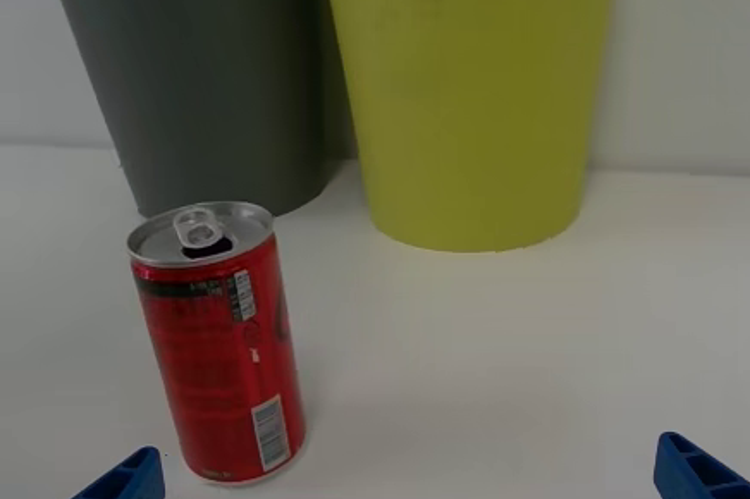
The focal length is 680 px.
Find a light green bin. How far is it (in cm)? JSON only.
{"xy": [473, 42], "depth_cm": 37.6}
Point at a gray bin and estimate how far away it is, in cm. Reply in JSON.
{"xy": [191, 42], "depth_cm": 43.6}
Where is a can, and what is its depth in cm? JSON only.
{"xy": [217, 341], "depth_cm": 23.7}
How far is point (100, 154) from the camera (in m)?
0.705
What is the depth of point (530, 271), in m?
0.422
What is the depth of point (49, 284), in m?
0.441
